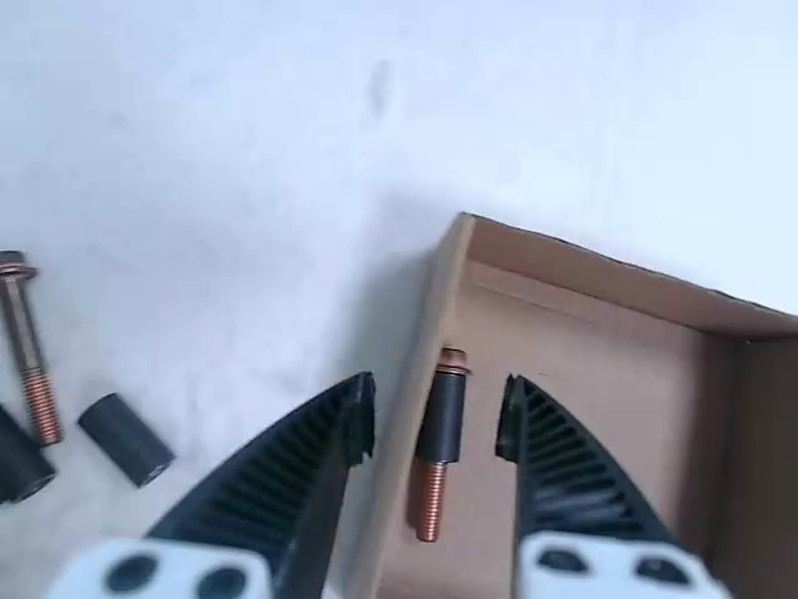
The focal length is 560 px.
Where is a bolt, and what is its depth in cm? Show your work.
Pixel: (437, 449)
Opposite edges: (427, 541), (450, 348)
Apparent size = √((450 − 427)² + (541 − 348)²) = 194 px
True size ≈ 7.6 cm
Depth = focal length × true size ÷ apparent size = 560 × 7.6 ÷ 194 = 21.9 cm
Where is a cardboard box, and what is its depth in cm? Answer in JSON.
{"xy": [677, 371], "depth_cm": 25.2}
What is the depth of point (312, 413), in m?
0.113
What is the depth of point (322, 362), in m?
0.232
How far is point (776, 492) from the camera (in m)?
0.223
